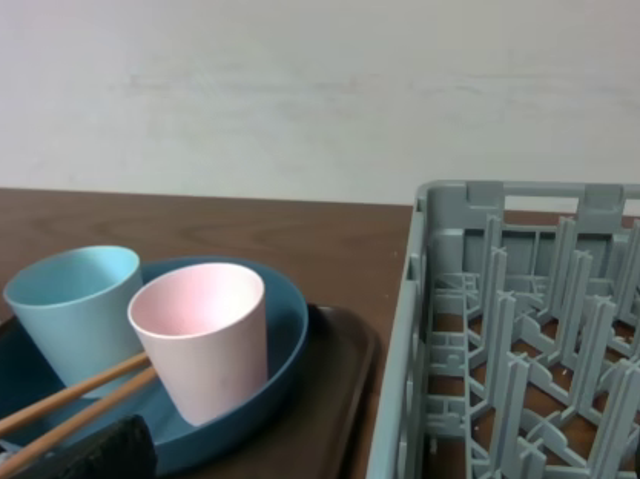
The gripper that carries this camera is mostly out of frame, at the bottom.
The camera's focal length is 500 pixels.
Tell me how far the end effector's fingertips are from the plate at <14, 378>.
0.316 m
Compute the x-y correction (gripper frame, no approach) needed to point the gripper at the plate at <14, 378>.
0.232 m left / 0.116 m down
